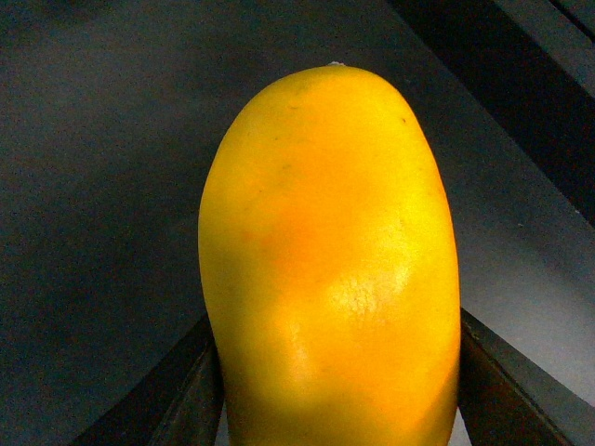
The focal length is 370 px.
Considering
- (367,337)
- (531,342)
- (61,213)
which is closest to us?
(367,337)

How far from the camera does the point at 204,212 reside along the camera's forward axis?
0.079m

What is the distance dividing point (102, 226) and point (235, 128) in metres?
0.217

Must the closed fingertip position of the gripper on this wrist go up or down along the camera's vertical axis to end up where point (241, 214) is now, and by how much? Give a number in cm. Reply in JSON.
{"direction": "up", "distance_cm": 2.5}

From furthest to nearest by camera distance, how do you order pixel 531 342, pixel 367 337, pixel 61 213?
pixel 61 213 → pixel 531 342 → pixel 367 337

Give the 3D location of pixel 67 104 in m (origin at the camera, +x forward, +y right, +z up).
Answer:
(0.282, -0.178, 0.095)

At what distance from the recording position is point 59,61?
0.957 feet

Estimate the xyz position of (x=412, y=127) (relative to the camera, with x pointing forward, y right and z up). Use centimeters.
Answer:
(8.0, 2.5, 2.2)

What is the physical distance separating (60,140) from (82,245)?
0.085 m

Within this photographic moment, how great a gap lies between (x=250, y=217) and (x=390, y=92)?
0.139ft

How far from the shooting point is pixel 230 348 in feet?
0.245

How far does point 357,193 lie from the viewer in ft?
0.228

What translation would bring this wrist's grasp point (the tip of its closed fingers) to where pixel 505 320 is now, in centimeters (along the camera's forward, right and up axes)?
(12.8, 12.1, -3.5)

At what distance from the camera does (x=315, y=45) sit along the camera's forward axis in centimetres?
28.2

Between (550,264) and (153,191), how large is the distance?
0.270 meters

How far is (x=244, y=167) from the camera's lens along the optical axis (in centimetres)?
7.4

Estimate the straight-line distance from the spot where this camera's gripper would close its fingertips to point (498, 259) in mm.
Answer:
183

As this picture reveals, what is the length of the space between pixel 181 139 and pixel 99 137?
0.064m

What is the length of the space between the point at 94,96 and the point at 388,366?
0.997 ft

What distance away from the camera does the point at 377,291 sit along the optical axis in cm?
6.8

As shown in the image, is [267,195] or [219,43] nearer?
[267,195]

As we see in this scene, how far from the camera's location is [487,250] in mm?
239

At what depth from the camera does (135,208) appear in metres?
0.260

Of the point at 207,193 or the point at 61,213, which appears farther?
the point at 61,213

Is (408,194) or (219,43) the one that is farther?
(219,43)

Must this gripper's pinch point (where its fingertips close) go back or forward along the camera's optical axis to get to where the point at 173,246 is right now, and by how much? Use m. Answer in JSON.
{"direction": "forward", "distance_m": 0.152}

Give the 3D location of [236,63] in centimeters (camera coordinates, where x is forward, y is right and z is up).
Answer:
(28.2, -4.7, 12.6)
